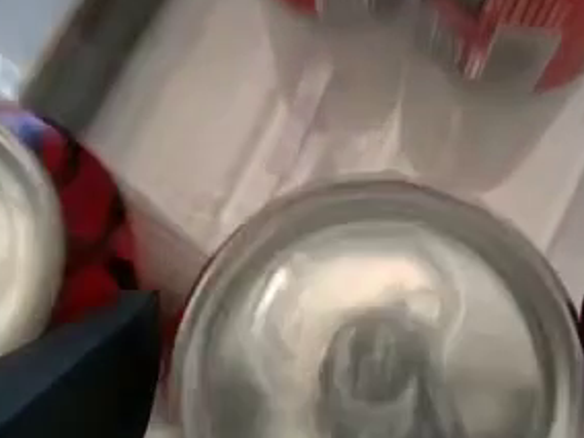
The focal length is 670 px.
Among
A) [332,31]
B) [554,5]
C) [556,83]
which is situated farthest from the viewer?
[332,31]

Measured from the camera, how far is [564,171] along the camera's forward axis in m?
0.22

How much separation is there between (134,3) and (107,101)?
0.04 m

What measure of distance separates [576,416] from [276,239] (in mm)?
45

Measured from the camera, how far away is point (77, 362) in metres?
0.08

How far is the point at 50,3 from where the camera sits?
257mm

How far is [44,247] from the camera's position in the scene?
0.10 m

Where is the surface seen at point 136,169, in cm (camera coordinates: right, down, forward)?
(-5.6, -1.8, 23.9)

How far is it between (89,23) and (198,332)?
19.0 cm

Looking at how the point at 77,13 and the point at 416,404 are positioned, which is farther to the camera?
the point at 77,13

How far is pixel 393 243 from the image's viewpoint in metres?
0.09

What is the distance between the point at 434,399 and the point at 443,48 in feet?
0.54

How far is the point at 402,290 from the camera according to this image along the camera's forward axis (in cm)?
8.7

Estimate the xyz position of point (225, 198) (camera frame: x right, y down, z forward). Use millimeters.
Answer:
(-23, -7, 233)

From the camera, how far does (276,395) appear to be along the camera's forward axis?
0.09 metres

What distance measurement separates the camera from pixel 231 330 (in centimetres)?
9.0

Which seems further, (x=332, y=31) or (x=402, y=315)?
(x=332, y=31)

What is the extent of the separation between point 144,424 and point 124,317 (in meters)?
0.02

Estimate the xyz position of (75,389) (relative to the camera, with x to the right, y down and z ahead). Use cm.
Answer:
(-2.5, 1.9, 7.6)

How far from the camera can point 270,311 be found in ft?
0.29

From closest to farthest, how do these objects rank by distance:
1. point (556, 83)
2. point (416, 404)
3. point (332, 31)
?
1. point (416, 404)
2. point (556, 83)
3. point (332, 31)

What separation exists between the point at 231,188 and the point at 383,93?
64 millimetres

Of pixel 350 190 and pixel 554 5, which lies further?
pixel 554 5
